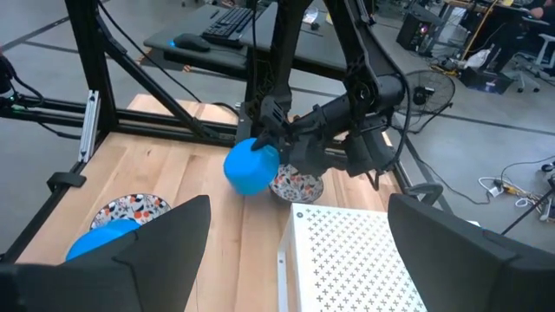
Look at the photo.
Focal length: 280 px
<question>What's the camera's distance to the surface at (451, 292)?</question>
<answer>Approximately 7.4 centimetres.</answer>
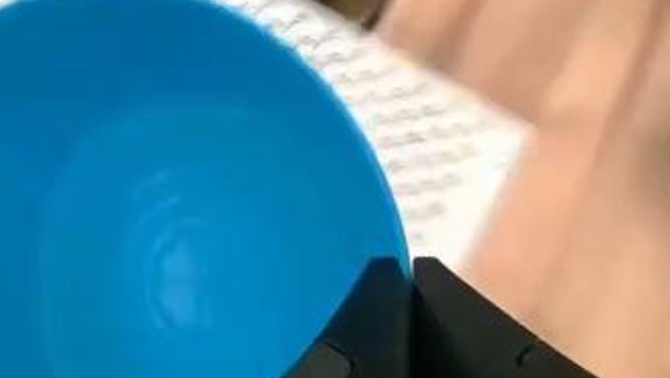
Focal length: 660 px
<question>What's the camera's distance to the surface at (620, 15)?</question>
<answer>Approximately 51.5 centimetres.</answer>
